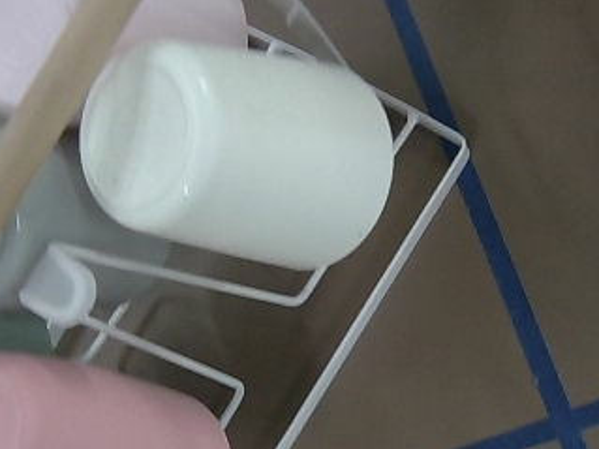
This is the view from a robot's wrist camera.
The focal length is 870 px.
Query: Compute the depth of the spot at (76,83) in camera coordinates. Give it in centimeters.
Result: 24.3 cm
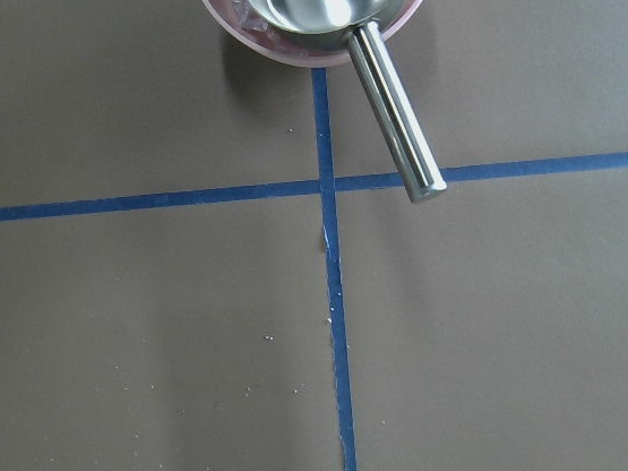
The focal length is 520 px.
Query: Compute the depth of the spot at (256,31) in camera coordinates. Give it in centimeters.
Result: 32.3 cm
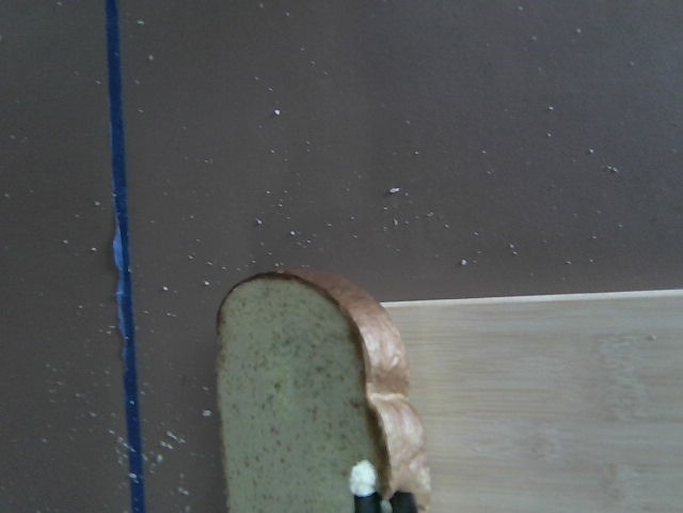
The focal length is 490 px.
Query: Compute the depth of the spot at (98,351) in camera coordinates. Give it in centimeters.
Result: 31.5 cm
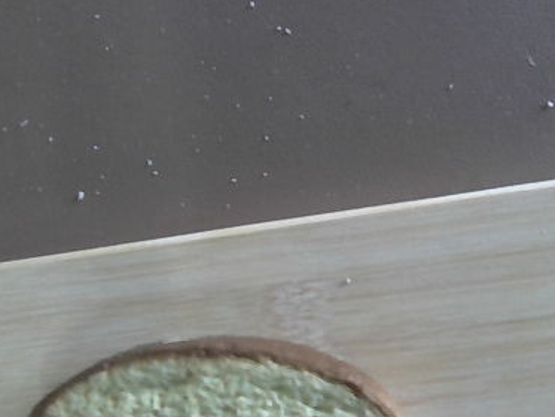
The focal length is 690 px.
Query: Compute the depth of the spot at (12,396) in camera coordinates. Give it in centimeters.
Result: 20.8 cm
